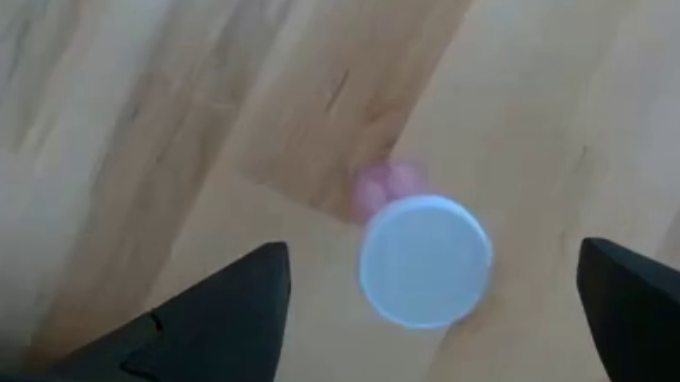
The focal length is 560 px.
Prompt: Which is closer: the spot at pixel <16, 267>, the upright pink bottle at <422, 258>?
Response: The upright pink bottle at <422, 258>.

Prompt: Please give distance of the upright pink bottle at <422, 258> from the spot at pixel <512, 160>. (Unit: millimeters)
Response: 74 mm.

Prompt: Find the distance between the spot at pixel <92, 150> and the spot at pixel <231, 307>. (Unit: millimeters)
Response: 102 mm.

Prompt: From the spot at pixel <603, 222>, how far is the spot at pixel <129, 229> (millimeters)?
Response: 144 mm.

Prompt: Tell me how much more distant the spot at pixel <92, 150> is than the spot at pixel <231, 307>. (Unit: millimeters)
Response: 82 mm.

